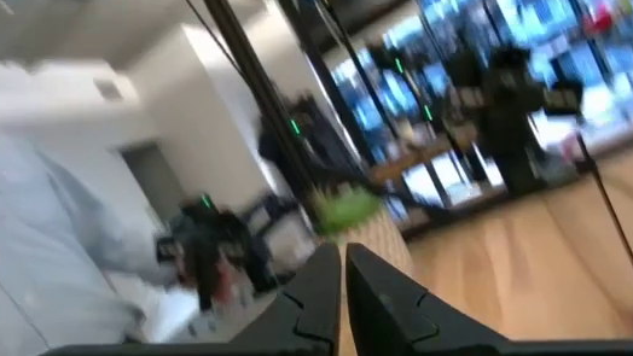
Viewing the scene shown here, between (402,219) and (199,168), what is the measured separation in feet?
10.91

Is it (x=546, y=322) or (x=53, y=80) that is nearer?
(x=546, y=322)

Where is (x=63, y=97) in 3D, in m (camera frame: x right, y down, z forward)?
(-2.307, -0.736, 3.584)

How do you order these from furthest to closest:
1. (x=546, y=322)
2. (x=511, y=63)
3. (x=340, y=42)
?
(x=340, y=42)
(x=511, y=63)
(x=546, y=322)

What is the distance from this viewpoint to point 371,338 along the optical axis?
7.6 cm

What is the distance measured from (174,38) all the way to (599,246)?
4.02 metres

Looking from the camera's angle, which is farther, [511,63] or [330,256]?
[511,63]

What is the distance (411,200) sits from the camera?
809 millimetres

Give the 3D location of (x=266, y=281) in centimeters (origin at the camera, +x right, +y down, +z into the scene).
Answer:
(-12.2, 25.3, 94.9)

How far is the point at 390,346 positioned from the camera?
65 millimetres

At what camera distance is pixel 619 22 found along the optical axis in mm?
3167

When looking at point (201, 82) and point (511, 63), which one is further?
point (201, 82)

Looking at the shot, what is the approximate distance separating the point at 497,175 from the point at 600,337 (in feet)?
1.40

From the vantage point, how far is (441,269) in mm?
615

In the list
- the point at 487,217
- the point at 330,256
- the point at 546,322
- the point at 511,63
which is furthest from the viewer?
the point at 487,217

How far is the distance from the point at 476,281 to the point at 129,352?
0.56m

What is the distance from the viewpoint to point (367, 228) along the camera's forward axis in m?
0.60

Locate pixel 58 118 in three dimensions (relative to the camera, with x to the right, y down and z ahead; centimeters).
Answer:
(-229.5, -52.6, 349.2)

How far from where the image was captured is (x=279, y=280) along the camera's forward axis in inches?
37.37

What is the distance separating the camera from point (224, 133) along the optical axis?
3.81 meters

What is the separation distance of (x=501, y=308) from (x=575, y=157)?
15.61 inches

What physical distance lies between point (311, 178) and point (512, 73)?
1.396ft

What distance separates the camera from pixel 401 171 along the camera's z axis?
6.306 feet
